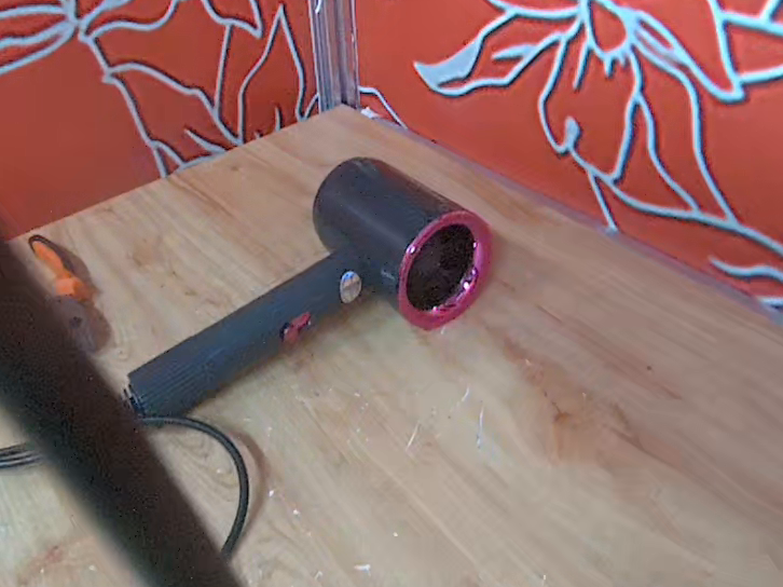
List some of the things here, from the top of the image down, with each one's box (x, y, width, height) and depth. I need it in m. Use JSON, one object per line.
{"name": "black hair dryer", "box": [128, 158, 364, 259], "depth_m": 0.454}
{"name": "orange tool", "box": [28, 234, 77, 119], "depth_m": 0.524}

